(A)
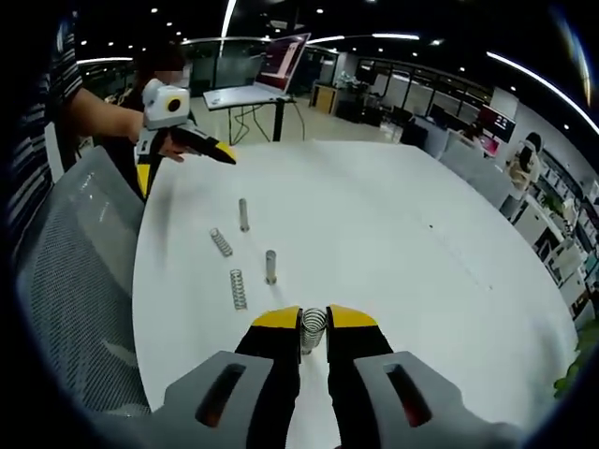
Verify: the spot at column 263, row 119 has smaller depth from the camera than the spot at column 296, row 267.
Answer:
No.
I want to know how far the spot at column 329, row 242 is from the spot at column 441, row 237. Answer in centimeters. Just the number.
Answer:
28.2
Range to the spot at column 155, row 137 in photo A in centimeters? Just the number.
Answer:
21.7
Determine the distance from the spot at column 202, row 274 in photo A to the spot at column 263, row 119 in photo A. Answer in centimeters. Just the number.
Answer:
352.3
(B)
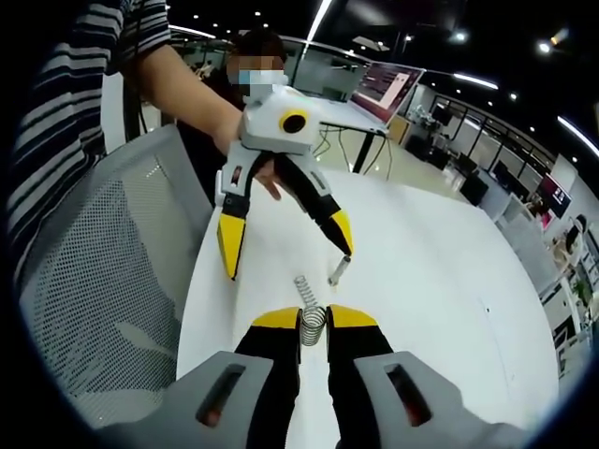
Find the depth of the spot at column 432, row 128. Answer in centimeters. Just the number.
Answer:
395.0
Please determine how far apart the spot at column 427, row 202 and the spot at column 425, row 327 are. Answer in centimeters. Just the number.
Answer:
47.1
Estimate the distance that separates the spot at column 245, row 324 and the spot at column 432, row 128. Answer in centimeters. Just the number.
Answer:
558.9
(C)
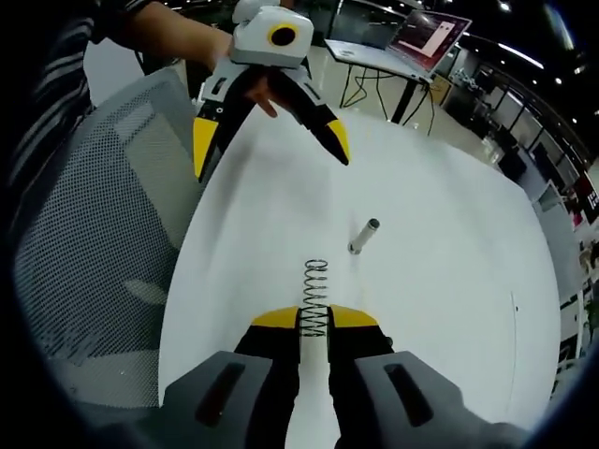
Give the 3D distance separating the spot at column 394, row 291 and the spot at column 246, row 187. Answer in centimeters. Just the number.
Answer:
22.6
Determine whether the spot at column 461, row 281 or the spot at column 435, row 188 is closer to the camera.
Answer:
spot at column 461, row 281
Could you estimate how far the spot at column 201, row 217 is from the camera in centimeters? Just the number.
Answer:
21.8
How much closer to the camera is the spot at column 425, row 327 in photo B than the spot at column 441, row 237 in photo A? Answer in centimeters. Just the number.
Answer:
14.2
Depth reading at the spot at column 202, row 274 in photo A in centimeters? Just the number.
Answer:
23.8
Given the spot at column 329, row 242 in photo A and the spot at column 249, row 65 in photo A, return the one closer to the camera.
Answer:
spot at column 329, row 242 in photo A
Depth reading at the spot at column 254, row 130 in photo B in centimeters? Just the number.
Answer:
16.5
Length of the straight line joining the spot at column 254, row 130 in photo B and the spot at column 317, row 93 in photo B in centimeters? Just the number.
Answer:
546.9
